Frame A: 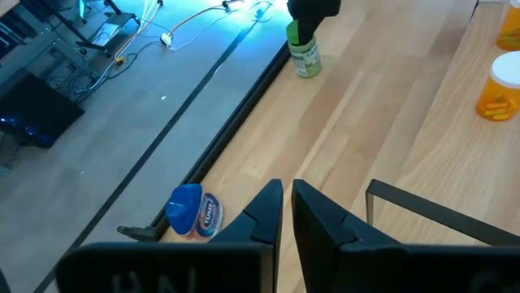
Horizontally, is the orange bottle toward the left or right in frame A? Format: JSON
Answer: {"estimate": "right"}
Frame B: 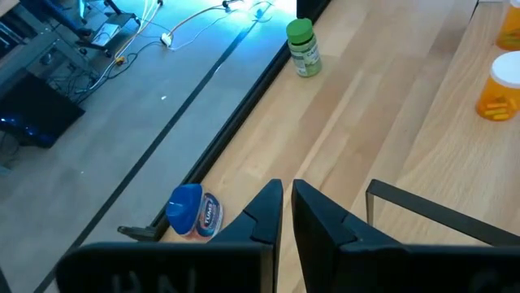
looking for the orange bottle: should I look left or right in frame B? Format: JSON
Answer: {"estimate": "right"}
